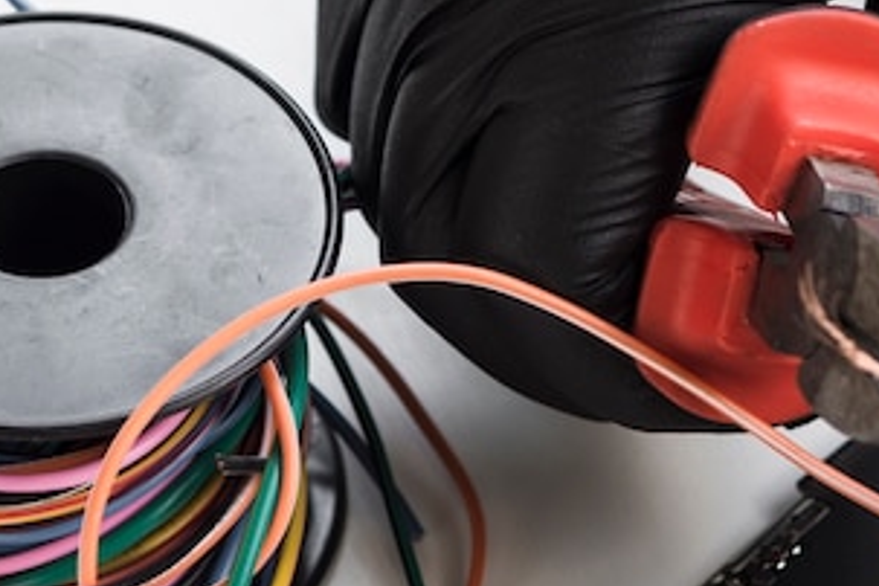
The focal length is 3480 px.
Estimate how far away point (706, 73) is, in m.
0.412
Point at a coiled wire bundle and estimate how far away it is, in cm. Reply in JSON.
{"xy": [36, 343], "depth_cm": 39.8}
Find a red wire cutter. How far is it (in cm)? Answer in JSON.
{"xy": [810, 230], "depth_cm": 38.8}
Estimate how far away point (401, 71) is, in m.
0.431
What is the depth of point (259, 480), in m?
0.418
